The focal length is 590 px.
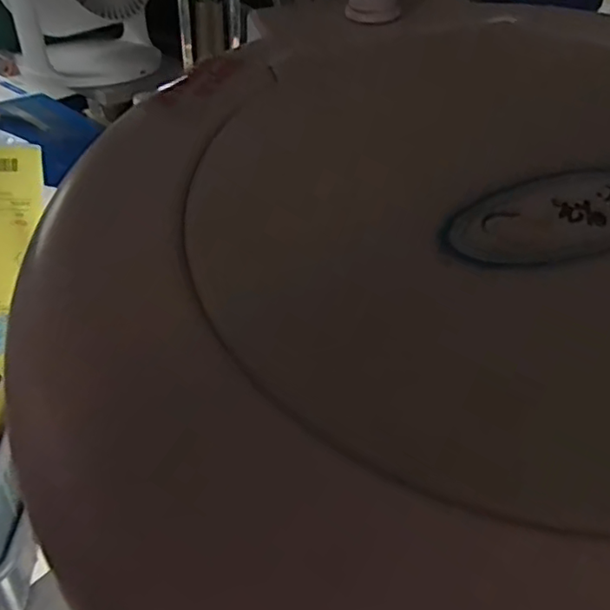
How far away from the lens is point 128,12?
2.432 feet

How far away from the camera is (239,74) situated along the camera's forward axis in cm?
16.0

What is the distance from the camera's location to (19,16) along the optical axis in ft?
2.30

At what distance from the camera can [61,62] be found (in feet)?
2.52

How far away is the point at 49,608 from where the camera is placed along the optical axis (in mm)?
374

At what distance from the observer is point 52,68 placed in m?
0.76

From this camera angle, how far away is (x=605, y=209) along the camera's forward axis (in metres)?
0.11

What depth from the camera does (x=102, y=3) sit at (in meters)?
0.70

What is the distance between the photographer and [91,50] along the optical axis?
81.3cm
